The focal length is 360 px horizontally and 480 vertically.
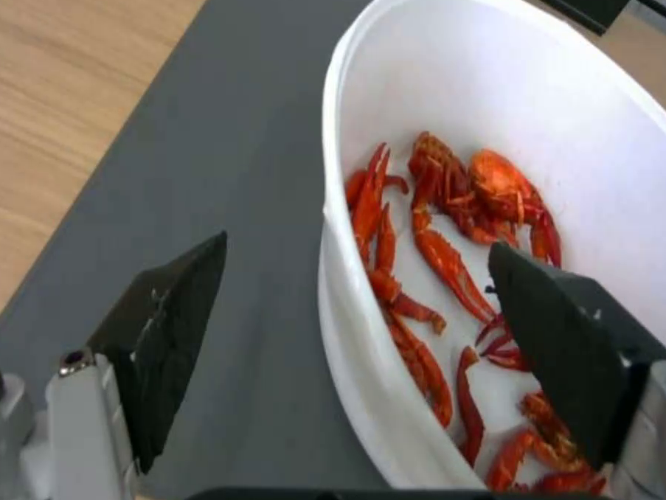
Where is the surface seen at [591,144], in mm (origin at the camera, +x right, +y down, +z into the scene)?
(164, -50, 226)

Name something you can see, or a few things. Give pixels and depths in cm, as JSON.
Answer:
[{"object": "white bowl", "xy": [494, 85], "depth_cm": 23.8}]

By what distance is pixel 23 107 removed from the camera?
0.205 m

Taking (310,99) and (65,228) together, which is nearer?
(65,228)

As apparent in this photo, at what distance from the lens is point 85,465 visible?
0.196ft

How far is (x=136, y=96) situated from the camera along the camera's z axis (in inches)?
9.06

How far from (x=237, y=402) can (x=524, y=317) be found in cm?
13.4

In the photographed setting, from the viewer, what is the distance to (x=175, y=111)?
0.771ft

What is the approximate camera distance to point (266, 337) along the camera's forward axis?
0.640 feet

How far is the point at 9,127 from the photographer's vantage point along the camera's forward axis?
19.8 cm

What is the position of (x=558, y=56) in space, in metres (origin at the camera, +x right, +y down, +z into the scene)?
(0.141, -0.091, 0.224)

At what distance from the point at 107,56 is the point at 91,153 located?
0.211 feet

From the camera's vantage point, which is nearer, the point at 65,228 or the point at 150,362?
the point at 150,362

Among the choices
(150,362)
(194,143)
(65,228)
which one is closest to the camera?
(150,362)

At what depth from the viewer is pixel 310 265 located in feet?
0.719

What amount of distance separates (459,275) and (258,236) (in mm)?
124

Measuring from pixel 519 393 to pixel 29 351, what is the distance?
25.4cm

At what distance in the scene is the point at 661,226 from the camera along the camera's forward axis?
20.0 centimetres
